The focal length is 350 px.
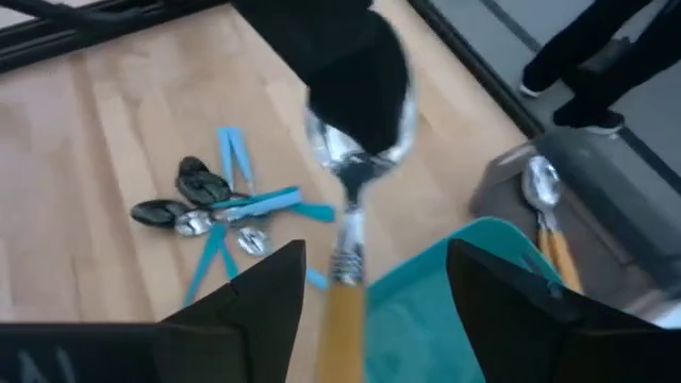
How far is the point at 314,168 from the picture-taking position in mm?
469

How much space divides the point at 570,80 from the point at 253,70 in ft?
5.36

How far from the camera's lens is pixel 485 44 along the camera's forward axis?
69.76 inches

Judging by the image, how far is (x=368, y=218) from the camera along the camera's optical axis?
439 mm

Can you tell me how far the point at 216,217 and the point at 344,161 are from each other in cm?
34.1

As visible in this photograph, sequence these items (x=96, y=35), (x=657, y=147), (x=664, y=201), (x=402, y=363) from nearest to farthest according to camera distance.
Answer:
(x=402, y=363)
(x=96, y=35)
(x=664, y=201)
(x=657, y=147)

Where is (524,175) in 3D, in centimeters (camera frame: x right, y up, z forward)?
(23.8, 2.6, 44.8)

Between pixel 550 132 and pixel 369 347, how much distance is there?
0.34 m

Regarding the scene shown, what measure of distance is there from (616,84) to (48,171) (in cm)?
179.1

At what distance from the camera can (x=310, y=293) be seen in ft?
1.31

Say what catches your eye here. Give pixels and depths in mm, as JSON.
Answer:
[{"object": "orange handle", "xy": [341, 318], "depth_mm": 109}, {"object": "gray bin", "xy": [607, 213], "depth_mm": 424}, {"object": "orange-handled spoon", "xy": [356, 160], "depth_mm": 131}]

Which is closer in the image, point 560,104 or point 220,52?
point 220,52

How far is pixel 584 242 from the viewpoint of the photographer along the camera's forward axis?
0.42m

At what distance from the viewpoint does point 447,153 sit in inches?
18.93

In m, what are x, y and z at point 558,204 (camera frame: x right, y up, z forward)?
(0.280, -0.013, 0.444)

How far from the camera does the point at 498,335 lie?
78 mm

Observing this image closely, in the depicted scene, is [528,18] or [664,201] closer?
[664,201]

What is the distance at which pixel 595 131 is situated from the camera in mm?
1539
